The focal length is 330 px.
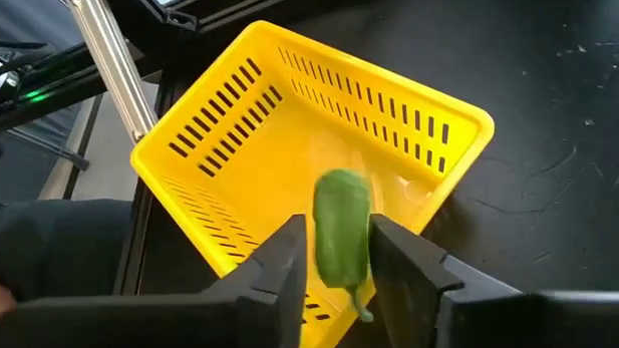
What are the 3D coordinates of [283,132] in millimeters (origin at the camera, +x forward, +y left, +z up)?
(219, 17, 28)

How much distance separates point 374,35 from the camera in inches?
8.97

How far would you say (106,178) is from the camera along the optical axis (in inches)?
67.11

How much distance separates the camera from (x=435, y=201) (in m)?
0.114

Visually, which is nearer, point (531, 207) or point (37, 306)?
point (37, 306)

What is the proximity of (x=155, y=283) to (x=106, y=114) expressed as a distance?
2.137 m

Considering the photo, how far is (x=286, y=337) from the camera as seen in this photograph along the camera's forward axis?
67 mm

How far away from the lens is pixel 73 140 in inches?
77.93

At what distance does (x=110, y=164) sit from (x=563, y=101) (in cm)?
198.1

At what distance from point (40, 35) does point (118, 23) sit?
2199mm

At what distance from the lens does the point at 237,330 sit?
0.114 feet

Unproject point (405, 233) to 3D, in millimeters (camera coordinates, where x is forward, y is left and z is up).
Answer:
(88, -26, -16)

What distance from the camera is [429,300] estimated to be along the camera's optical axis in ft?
0.209

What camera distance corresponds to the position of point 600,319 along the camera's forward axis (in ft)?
0.114

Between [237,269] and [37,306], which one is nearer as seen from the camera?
[37,306]

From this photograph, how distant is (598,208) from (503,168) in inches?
1.58

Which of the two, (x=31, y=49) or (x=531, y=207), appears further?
(x=31, y=49)

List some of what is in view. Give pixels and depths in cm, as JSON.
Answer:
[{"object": "green pod", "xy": [342, 227], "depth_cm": 10.1}]
